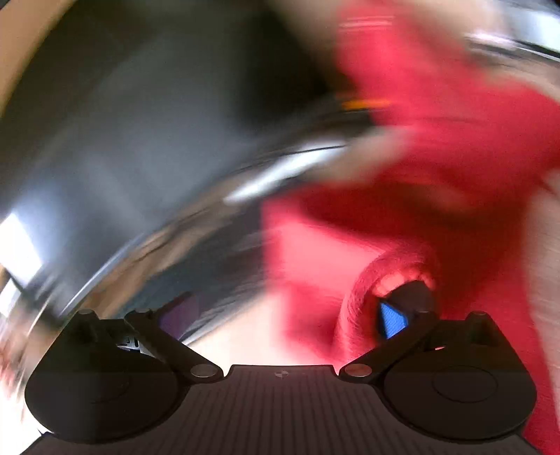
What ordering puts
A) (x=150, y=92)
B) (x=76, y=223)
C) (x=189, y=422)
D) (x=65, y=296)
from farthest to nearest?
1. (x=65, y=296)
2. (x=76, y=223)
3. (x=150, y=92)
4. (x=189, y=422)

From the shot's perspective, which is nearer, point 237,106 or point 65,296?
point 237,106

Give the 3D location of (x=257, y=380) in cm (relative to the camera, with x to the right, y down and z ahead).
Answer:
(-0.6, 3.6, 5.6)

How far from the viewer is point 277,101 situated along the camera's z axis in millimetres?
296

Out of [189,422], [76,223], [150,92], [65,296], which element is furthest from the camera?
[65,296]

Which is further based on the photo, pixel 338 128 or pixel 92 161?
pixel 338 128

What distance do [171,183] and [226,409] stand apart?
334 mm

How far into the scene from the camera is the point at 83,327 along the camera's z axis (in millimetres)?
70

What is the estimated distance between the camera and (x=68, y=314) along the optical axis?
1.340 feet

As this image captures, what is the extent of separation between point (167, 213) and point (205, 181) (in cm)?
7.6

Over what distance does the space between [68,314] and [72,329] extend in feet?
1.755

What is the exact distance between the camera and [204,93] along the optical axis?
27.8cm

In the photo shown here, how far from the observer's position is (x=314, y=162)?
384mm

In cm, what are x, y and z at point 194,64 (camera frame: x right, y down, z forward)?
(-10.2, -19.8, 25.7)

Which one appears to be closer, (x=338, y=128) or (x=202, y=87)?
(x=202, y=87)

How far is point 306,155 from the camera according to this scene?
0.394 m

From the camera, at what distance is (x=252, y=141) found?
0.315 metres

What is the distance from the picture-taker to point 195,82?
26.9 cm

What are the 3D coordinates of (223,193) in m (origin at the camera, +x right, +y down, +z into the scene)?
(-0.098, -0.064, 0.443)

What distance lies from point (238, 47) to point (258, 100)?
7.3 centimetres

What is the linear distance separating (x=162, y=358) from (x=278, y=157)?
0.378 m

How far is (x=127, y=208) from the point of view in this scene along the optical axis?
339 mm

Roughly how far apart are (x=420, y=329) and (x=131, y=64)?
378 millimetres
